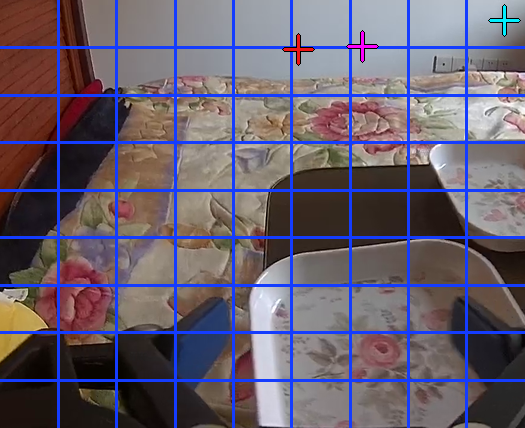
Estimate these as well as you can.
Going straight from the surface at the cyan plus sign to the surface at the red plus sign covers 1021 millimeters.
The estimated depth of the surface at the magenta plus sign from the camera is 1941 millimeters.
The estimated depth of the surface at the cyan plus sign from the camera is 1800 millimeters.
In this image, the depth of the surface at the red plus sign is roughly 1960 millimeters.
